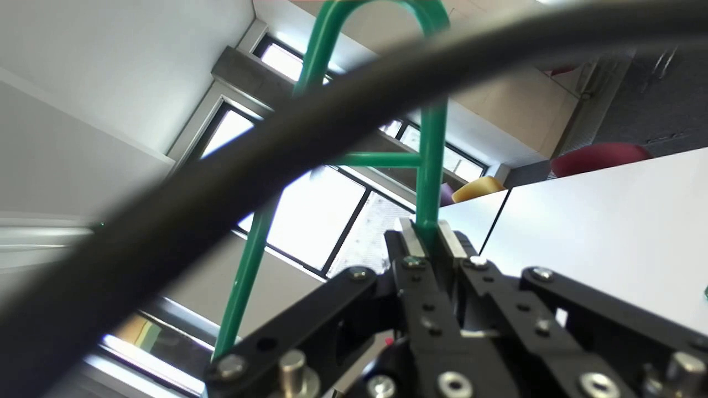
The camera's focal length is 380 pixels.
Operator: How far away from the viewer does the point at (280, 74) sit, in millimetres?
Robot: 3404 mm
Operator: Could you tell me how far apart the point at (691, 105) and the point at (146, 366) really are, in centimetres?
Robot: 442.7 cm
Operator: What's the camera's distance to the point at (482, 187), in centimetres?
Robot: 213.1 cm
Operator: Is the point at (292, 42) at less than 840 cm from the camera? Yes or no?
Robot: Yes
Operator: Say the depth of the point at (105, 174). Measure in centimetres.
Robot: 171.8 cm
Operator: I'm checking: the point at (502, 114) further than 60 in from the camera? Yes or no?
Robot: Yes
